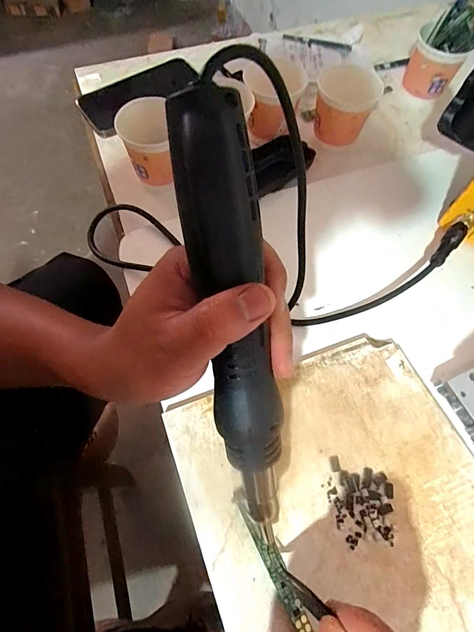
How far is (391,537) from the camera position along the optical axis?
27.1 cm

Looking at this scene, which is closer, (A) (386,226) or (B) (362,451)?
(B) (362,451)

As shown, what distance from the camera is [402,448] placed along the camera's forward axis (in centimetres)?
29.6

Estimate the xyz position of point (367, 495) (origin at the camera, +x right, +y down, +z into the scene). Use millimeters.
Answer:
(96, 131, 280)

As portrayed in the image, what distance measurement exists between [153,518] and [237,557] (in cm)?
72.5

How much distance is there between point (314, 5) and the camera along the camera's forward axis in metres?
1.182

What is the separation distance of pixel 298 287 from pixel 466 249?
0.199 meters

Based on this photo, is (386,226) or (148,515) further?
(148,515)

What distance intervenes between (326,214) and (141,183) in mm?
204

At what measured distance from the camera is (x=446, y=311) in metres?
0.358

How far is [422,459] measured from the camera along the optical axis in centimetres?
29.3

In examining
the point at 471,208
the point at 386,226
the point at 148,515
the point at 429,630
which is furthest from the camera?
the point at 148,515

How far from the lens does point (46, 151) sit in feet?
4.487

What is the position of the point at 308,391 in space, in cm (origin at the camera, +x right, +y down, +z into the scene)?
(5.8, 6.1, 31.0)

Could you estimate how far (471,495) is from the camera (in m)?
0.286

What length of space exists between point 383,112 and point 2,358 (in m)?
0.516

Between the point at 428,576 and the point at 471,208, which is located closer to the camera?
the point at 428,576

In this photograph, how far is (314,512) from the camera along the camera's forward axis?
0.274 meters

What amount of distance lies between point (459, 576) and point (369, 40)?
64.3cm

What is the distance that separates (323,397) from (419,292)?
0.149 meters

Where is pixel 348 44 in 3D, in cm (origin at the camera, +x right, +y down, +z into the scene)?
(16.2, -39.6, 53.3)

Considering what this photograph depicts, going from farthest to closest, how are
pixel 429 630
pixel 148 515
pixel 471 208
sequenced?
pixel 148 515
pixel 471 208
pixel 429 630

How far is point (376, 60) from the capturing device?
1.723ft
